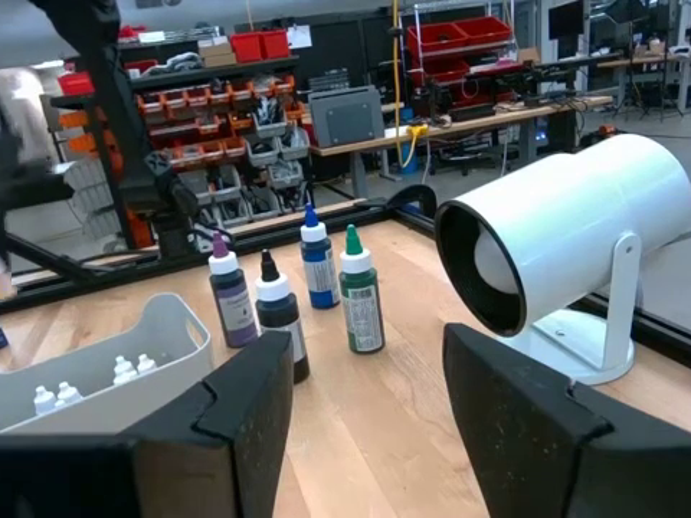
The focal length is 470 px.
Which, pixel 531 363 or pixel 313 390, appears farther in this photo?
pixel 313 390

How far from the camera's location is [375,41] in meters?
3.42

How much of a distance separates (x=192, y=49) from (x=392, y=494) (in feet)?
7.35

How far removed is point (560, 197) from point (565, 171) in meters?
0.03

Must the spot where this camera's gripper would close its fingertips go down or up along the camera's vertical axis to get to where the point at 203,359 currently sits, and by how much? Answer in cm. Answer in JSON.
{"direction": "down", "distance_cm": 5.2}

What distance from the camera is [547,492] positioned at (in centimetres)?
6.7

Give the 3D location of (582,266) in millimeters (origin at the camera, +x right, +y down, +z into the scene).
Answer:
(150, 5, 302)

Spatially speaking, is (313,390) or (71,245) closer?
(313,390)

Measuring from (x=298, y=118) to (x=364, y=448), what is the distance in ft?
6.58

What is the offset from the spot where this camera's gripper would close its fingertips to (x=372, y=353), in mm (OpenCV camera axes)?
(18, 68, 324)

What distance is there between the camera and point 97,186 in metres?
2.43

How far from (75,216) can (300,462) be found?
8.412ft

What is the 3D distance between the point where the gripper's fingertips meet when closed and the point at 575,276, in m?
0.24

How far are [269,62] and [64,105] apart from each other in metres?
1.11

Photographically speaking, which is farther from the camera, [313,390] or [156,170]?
[156,170]

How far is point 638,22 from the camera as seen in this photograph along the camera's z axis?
4.14 meters

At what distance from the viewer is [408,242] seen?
0.69 metres

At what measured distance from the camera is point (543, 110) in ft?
9.03

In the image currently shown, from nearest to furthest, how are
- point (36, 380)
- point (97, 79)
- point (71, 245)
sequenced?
point (36, 380), point (97, 79), point (71, 245)

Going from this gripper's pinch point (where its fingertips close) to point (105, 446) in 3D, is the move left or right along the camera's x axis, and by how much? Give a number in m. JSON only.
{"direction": "left", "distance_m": 0.023}

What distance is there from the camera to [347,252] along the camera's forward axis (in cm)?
41.2

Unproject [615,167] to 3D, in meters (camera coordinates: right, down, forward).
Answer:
(0.179, -0.061, 0.316)

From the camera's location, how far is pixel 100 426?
28.8cm

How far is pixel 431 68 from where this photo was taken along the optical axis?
10.547 ft

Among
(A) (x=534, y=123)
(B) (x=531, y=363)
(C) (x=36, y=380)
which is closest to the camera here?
(B) (x=531, y=363)

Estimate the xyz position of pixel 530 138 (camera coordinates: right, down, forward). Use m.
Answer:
(1.141, -0.744, 2.928)

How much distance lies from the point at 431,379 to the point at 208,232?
0.47 meters
